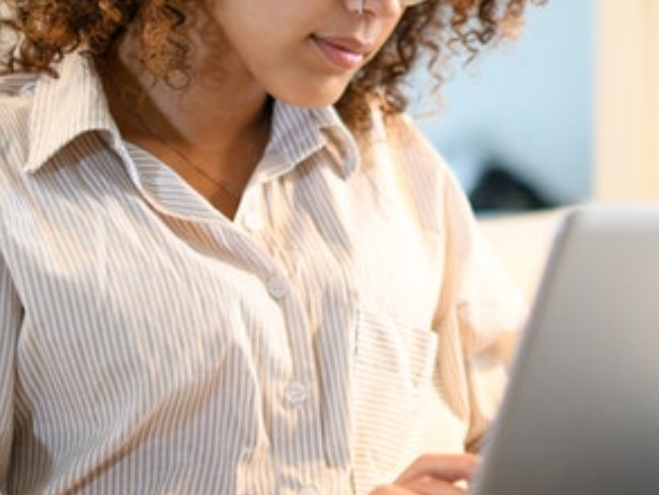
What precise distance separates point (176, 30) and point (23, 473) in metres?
0.33

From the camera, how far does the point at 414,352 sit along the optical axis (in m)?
1.29

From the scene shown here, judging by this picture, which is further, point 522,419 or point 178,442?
point 178,442

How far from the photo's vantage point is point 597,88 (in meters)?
2.29

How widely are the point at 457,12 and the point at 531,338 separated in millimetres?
693

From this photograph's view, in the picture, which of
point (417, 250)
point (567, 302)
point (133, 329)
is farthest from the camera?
point (417, 250)

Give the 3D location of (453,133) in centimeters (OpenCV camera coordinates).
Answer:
(32, -29, 429)

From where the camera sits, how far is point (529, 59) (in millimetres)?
4292

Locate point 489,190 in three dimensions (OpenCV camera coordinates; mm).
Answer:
(390, -140, 4092)

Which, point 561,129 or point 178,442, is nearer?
point 178,442

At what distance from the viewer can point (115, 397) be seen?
1.12m

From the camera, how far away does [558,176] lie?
4.36 m

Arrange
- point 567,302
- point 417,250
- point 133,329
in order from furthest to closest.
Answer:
point 417,250, point 133,329, point 567,302

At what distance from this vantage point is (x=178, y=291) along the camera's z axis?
1.14 meters

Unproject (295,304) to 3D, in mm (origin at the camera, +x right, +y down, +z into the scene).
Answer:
(-22, 40, 1188)

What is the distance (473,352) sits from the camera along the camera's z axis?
1.37 metres

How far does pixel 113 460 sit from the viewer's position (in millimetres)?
1135

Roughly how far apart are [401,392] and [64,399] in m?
0.26

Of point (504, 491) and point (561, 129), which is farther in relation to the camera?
point (561, 129)

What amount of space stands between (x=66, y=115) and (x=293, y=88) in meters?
0.16

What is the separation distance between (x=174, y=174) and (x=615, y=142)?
1.20 meters

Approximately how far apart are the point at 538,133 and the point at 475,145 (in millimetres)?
185

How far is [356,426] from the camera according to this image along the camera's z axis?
121cm
